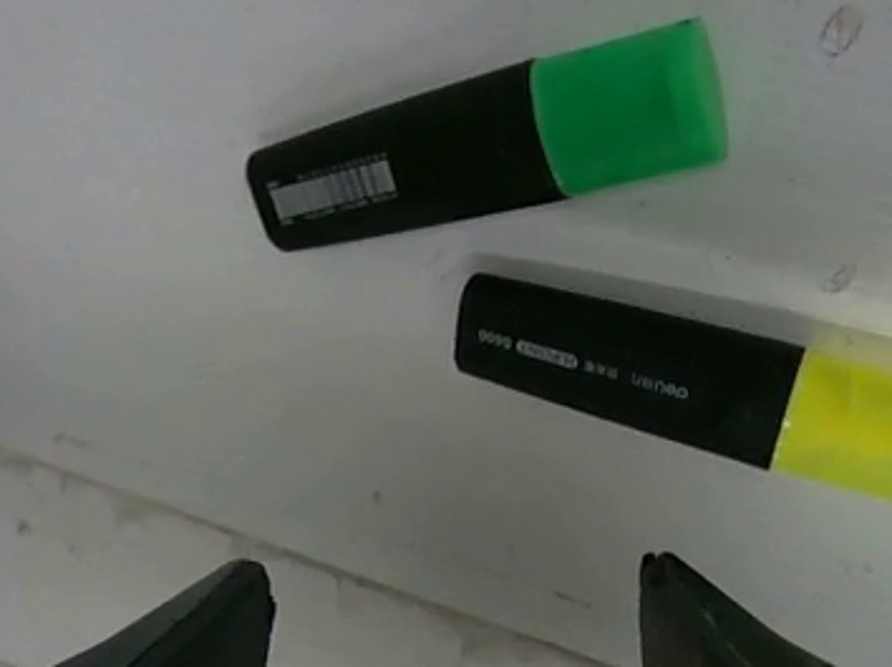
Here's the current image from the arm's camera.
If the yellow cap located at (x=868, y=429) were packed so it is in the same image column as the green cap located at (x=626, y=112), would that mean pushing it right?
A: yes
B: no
B
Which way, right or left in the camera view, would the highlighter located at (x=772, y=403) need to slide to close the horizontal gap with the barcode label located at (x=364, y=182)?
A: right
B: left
B
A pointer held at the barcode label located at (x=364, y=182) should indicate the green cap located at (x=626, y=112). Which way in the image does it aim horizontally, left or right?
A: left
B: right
B
